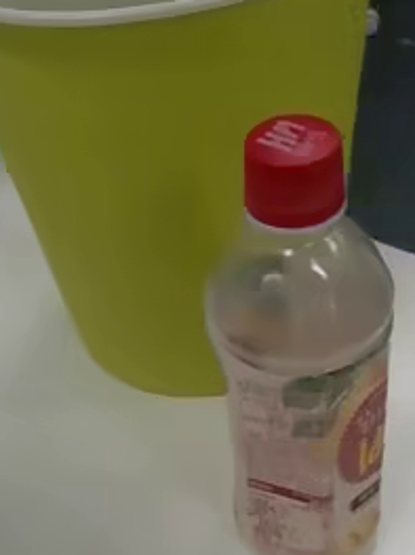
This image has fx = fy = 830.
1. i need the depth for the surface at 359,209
1.814m
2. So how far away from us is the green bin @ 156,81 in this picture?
0.317m
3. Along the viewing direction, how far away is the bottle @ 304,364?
0.276m
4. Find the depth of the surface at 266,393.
0.290m
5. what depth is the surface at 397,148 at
1.979m
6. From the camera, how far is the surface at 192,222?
0.370m
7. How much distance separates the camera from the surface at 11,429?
0.459m
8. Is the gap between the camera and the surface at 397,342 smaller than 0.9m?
yes
